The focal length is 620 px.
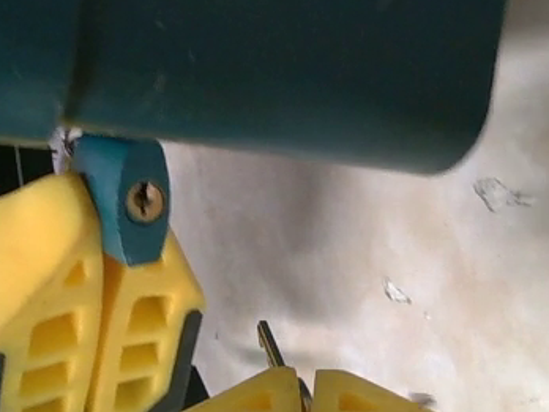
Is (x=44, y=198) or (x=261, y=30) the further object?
(x=44, y=198)

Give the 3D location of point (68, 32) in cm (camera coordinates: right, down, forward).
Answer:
(-2.2, -1.9, 6.7)

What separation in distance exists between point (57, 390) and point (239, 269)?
150 millimetres

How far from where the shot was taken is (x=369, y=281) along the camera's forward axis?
0.18 meters

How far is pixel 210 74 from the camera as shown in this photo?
2.85 inches

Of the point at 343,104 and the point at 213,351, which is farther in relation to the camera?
the point at 213,351

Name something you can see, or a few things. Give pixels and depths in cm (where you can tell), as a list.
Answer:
- key [270,340]
- padlock [128,198]: 12.2 cm

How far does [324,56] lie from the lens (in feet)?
0.24

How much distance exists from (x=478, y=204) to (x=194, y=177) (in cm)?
20.7

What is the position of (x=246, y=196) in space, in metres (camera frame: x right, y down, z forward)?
(-0.011, -0.004, 0.261)

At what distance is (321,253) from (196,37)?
0.15 meters

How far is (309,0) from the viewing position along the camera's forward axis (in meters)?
0.07

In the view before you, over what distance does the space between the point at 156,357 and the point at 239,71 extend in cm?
10.2

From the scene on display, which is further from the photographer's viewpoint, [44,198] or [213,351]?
[213,351]

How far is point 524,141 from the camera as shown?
0.396 feet

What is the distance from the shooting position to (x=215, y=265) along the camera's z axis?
0.32m

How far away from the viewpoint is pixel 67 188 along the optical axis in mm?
131

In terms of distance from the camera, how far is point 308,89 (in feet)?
0.25
